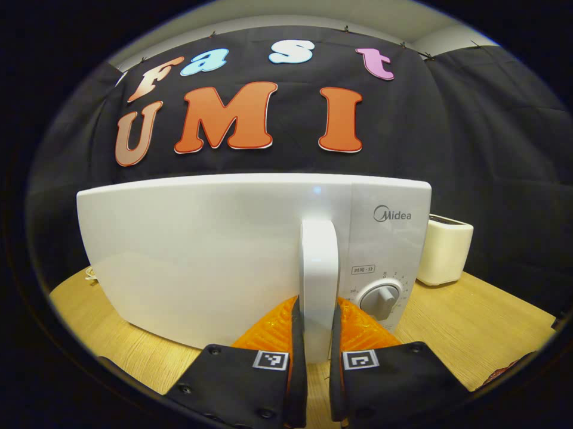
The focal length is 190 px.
### the camera and the timer knob at <381, 296> more than 66 mm apart? Write 1 for yes and 0 for no.
1

### Looking at this photo, is the white microwave oven at <198, 250> or the spot at <363, 136> farther from where the picture was taken? Reply in plain English.
The spot at <363, 136>.

### How far does the camera sit from the spot at <448, 134> in millimeters? Reply in plain English.
It's about 530 mm away.

### depth of the spot at <412, 307>
(Unit: millimeters) Reply in plain English.
It's roughly 266 mm from the lens.

